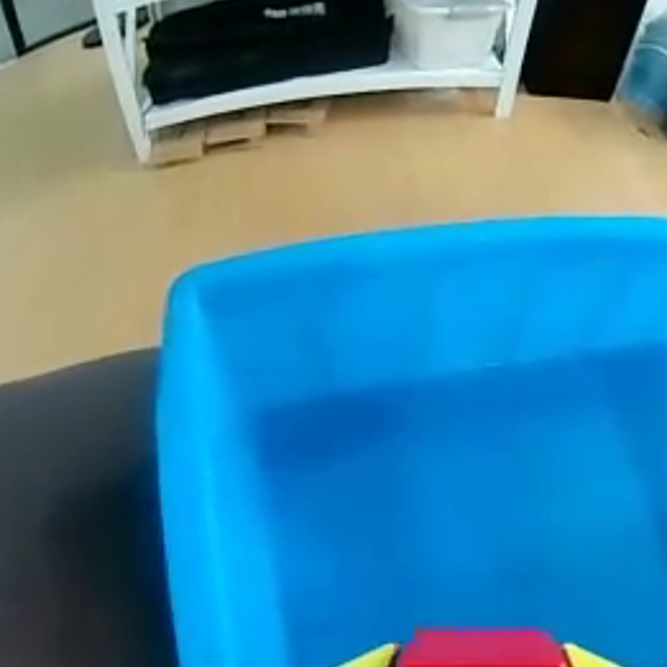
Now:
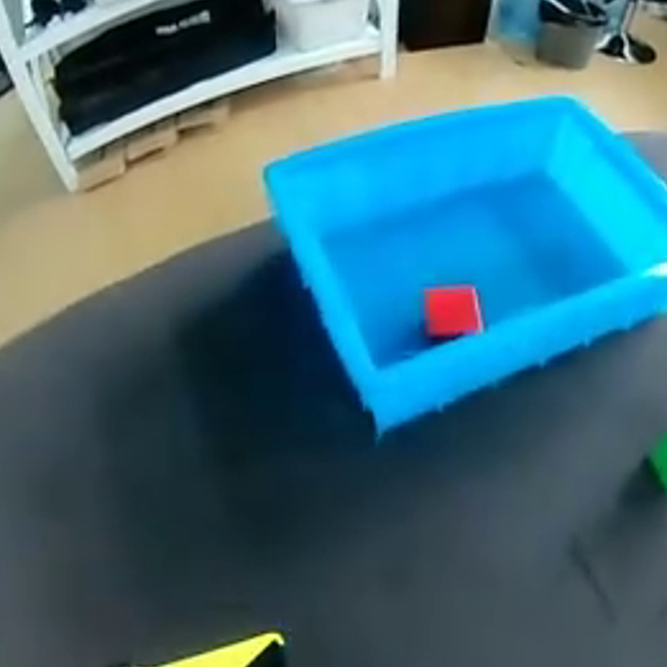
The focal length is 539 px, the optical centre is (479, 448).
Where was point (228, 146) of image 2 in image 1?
[317, 156]
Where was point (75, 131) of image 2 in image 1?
[157, 100]
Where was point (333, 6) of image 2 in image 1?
[458, 26]
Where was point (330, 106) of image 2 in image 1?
[434, 136]
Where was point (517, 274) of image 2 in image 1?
[643, 554]
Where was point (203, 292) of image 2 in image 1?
[109, 449]
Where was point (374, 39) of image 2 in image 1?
[495, 72]
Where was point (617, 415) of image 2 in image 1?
out of view
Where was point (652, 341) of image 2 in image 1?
out of view
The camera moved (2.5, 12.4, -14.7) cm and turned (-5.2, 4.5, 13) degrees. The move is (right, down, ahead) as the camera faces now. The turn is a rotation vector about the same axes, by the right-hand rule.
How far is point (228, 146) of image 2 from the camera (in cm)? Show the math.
Match in image 1: (317, 156)
Lens distortion: too large to triangulate
Depth by eye ≈ 127.2 cm
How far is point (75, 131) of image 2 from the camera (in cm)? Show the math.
Match in image 1: (157, 100)
Lens distortion: too large to triangulate
Depth by eye ≈ 105.4 cm
